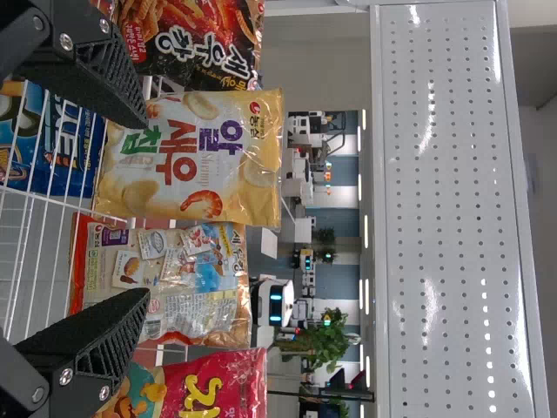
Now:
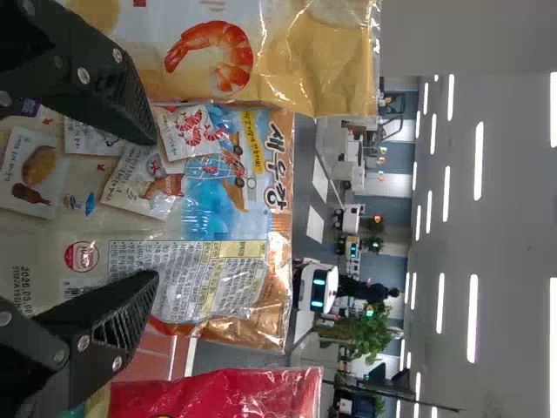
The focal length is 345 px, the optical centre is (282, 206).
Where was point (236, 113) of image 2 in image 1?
[216, 227]
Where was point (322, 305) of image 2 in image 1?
[280, 319]
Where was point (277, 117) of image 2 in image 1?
[236, 227]
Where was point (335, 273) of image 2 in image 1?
[290, 287]
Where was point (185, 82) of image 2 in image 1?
[190, 214]
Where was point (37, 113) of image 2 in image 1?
[128, 242]
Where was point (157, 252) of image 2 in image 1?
[185, 300]
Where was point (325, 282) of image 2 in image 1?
[281, 297]
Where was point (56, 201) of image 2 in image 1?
[140, 281]
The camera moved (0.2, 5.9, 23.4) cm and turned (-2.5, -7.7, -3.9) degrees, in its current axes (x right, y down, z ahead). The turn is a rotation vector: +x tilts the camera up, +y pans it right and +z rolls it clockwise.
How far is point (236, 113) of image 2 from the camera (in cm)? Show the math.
In image 1: (216, 227)
Lens distortion: small
Without the rotation = (216, 227) rotated by (2.5, 7.7, 3.9) degrees = (262, 209)
Parallax in y = 209 - 113 = 96 px
Pixels from centre = 209 - 206 = 3 px
Depth = (focal length · move down - pixels from centre · move ahead) / parallax = (345 · 5.9 - 3 · 23.4) / 96 = (2035.5 - 70.2) / 96 = 1965.3 / 96 = 20.5 cm
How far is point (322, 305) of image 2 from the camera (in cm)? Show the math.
In image 1: (280, 319)
Lens distortion: small
Without the rotation = (280, 319) rotated by (2.5, 7.7, 3.9) degrees = (319, 304)
Parallax in x = 319 - 322 = -3 px, too small to triangulate
Depth by eye ≈ 402.1 cm
